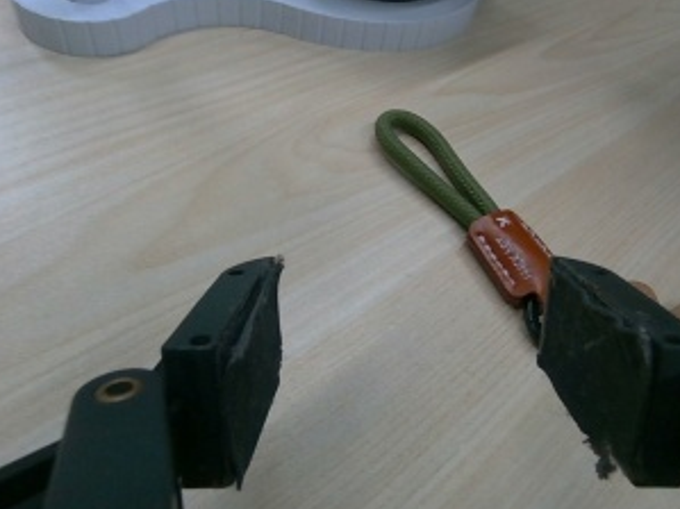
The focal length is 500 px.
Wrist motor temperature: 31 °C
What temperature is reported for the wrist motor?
31 °C

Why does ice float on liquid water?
Ice floats because it is less dense than liquid water.

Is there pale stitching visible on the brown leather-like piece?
Yes, there is.

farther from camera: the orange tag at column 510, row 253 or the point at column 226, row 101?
the point at column 226, row 101

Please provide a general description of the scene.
A green cord loop with an orange-brown leather-like tag lies on a light wood-grain surface, partly hidden by one of the dark gripper jaws. Part of a grey object with a curved, ridged edge is visible at the top of the view.

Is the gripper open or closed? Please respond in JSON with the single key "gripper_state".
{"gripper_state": "open"}

